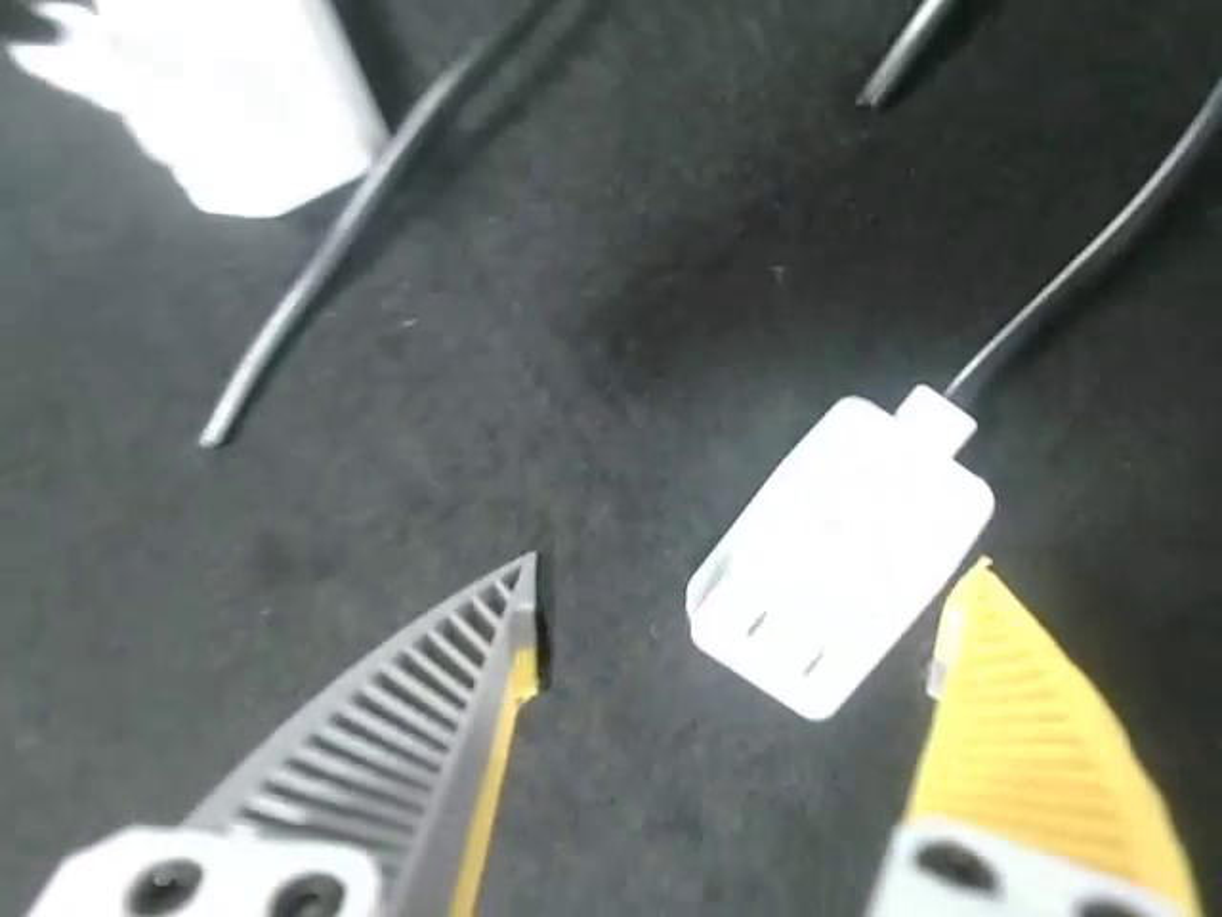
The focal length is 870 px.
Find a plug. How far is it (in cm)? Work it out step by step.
Position in the image: (863, 524)
Endpoints: (743, 677), (954, 406)
Apparent size = sqrt((954 - 743)^2 + (677 - 406)^2) = 343 px
Real size: about 5.7 cm
Distance = focal length * real size / apparent size = 870 * 5.7 / 343 = 14.5 cm
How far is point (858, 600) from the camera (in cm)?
14.0
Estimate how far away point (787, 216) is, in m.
0.147
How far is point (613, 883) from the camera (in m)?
0.179
